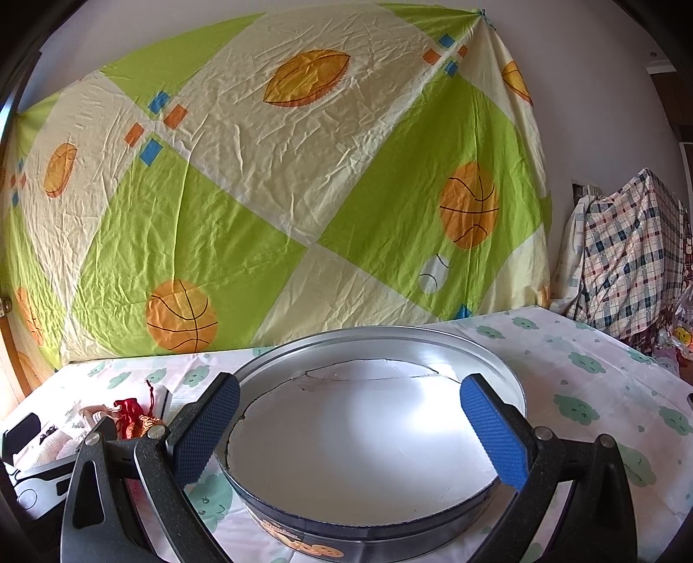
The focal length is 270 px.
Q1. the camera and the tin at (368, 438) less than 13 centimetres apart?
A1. No

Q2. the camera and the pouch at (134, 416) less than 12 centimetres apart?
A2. No

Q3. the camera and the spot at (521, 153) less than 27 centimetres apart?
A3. No

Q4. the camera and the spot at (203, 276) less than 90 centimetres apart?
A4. Yes

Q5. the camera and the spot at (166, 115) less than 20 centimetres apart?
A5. No

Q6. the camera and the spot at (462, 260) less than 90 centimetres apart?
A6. Yes

